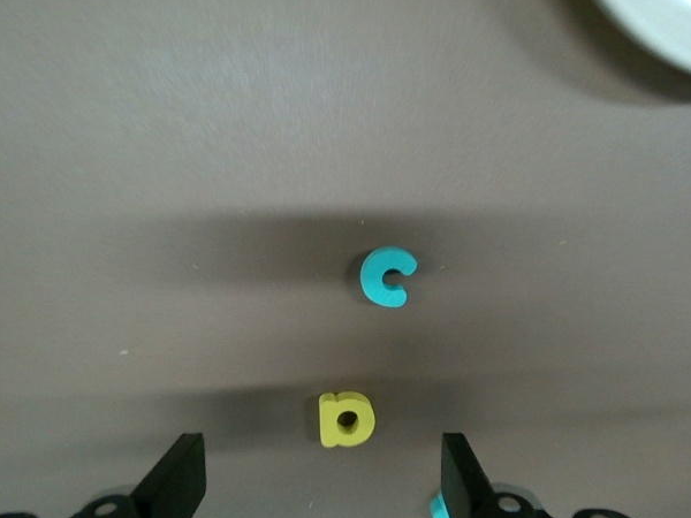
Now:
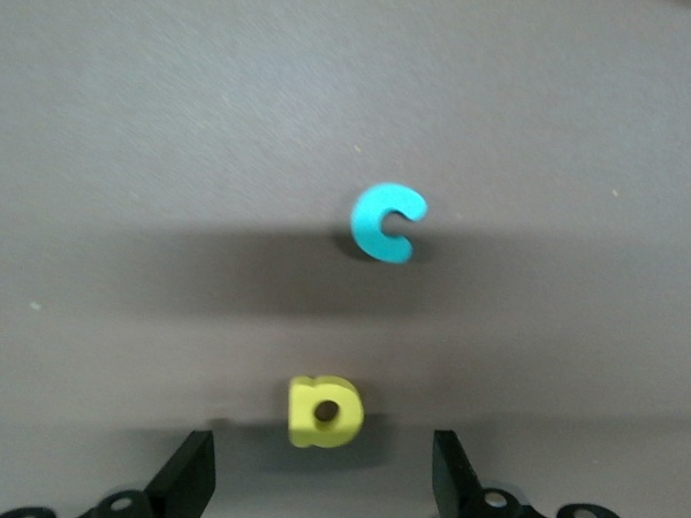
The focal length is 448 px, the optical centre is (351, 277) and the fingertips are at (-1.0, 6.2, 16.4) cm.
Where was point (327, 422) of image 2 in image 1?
[348, 426]
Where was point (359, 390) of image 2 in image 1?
[372, 401]
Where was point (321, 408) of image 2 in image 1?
[343, 416]
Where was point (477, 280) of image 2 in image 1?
[459, 315]
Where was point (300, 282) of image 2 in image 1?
[322, 323]
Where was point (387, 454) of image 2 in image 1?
[395, 438]
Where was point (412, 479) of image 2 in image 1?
[417, 458]
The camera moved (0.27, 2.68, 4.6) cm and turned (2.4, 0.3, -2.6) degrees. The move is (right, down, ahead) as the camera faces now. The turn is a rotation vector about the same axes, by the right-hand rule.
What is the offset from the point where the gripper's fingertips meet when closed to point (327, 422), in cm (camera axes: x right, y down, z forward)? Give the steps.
In image 1: (348, 426)
Lens distortion: small
Without the rotation = (348, 426) rotated by (-2.4, -0.3, 2.6) degrees = (338, 447)
Parallax in y = 447 - 422 = 25 px
Pixels from centre = 447 - 277 = 170 px
Depth = (focal length · move down - pixels from centre · move ahead) / parallax = (448 · 2.68 - 170 · 4.6) / 25 = (1200.64 - 782) / 25 = 418.64 / 25 = 16.7 cm
Right of the camera = (x - centre x) · depth / focal length = (327 - 351) · 16.7 / 448 = -0.9 cm
Down from the camera = (y - centre y) · depth / focal length = (422 - 277) · 16.7 / 448 = 5.4 cm
From the fingertips = (right, down, depth) - fingertips = (-0.9, 5.4, 16.7) - (-1.0, 6.2, 16.4) = (0.1, -0.8, 0.3) cm
Between the fingers? yes
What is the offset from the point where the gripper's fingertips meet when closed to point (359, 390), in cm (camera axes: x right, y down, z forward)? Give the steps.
In image 1: (372, 401)
Lens distortion: small
Without the rotation = (372, 401) rotated by (-2.4, -0.3, 2.6) degrees = (364, 422)
Parallax in y = 422 - 390 = 32 px
Pixels from centre = 422 - 277 = 145 px
Depth = (focal length · move down - pixels from centre · move ahead) / parallax = (448 · 2.68 - 145 · 4.6) / 32 = (1200.64 - 667) / 32 = 533.64 / 32 = 16.7 cm
Right of the camera = (x - centre x) · depth / focal length = (359 - 351) · 16.7 / 448 = 0.3 cm
Down from the camera = (y - centre y) · depth / focal length = (390 - 277) · 16.7 / 448 = 4.2 cm
From the fingertips = (right, down, depth) - fingertips = (0.3, 4.2, 16.7) - (-1.0, 6.2, 16.4) = (1.3, -2.0, 0.3) cm
Between the fingers? no
